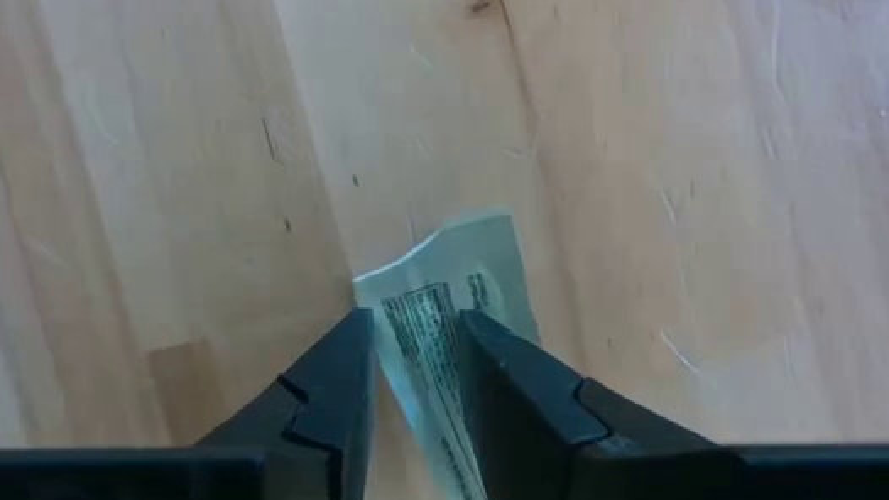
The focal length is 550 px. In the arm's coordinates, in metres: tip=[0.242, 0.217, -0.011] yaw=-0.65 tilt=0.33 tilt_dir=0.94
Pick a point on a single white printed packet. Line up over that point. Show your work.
Single white printed packet: at (450, 309)
Going straight down, the gripper lands at: (429, 337)
Offset right in the image ≈ 0.004 m
Offset up in the image ≈ 0.005 m
Image right, in the arm's axes = (cos(yaw), sin(yaw)) = (cos(-0.65), sin(-0.65)) = (0.796, -0.605)
Image up, in the arm's axes = (-sin(yaw), cos(yaw)) = (0.605, 0.796)
Move = offset right × image right + offset up × image up = 0.004 × (0.796, -0.605) + 0.005 × (0.605, 0.796) = (0.006, 0.002) m
New position = tip + move = (0.242, 0.217) + (0.006, 0.002) = (0.248, 0.219) m
Distance to move = √(0.006² + 0.002²) = 0.006 m
Lined up before moving (within 0.02 m)? 0.006 < 0.02, so yes
